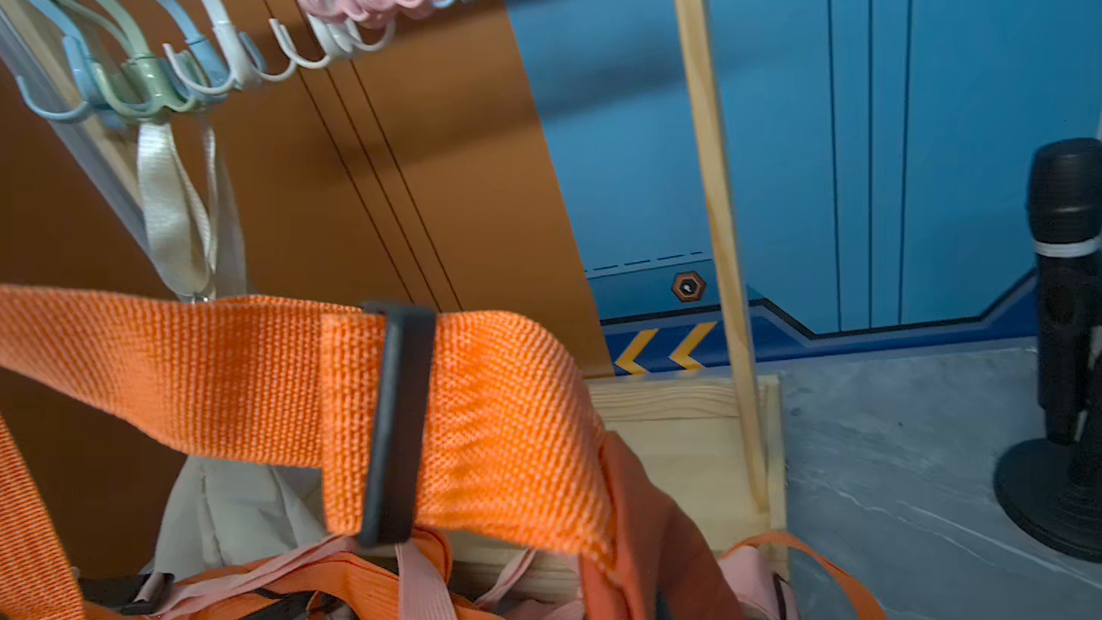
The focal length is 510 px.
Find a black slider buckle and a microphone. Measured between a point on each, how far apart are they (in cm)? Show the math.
Black slider buckle: at (402, 401), depth: about 8.9 cm
Microphone: at (1069, 164), depth: about 33.8 cm
Difference across the image: about 35.1 cm
Depth difference = 33.8 - 8.9 = 24.9 cm
Distance = sqrt(difference across the image^2 + depth difference^2) = sqrt(35.1^2 + 24.9^2) = 43.0 cm
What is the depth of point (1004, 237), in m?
0.585
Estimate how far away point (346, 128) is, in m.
0.639
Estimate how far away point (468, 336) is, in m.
0.094
